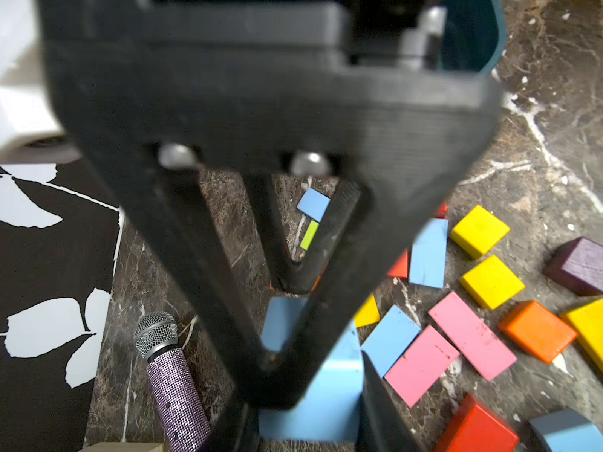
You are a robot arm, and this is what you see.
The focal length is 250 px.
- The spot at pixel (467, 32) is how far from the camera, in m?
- 0.269 m.
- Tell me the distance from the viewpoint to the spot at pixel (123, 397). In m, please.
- 0.365 m.
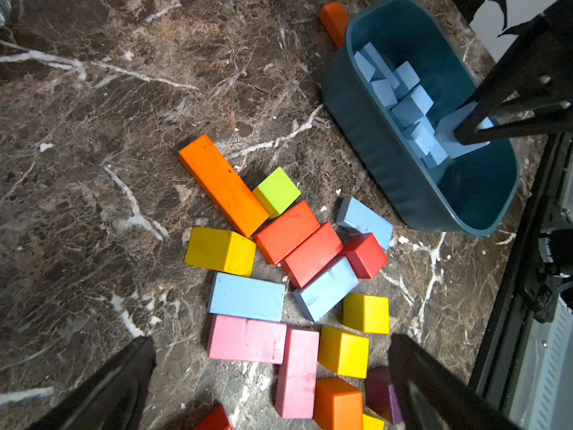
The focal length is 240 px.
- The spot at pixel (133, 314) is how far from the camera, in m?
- 0.169 m.
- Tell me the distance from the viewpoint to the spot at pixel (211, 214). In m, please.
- 0.206 m.
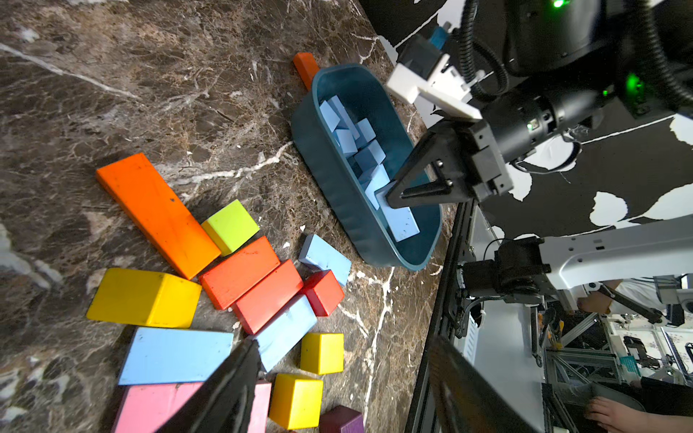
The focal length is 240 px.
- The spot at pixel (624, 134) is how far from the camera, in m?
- 0.511 m.
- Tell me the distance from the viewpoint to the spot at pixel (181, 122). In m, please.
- 0.212 m.
